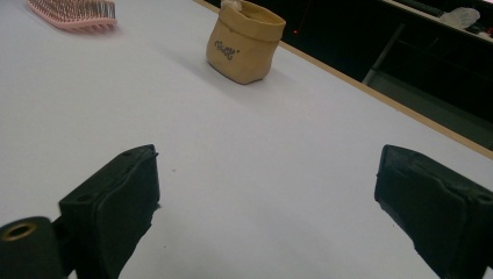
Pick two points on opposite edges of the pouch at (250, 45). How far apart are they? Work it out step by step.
True span ≈ 7.8 cm
Edges: (212, 32), (274, 53)
Span in the image = √((274 − 212)² + (53 − 32)²) = 65 px
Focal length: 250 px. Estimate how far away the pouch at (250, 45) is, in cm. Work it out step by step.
Distance = focal length × true span / span in the image = 250 × 7.8 / 65 = 30.0 cm
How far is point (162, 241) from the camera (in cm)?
14.4
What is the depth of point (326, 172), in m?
0.229
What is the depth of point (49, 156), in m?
0.166
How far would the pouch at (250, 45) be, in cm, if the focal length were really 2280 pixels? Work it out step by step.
Distance = focal length × true span / span in the image = 2280 × 7.8 / 65 = 273.6 cm
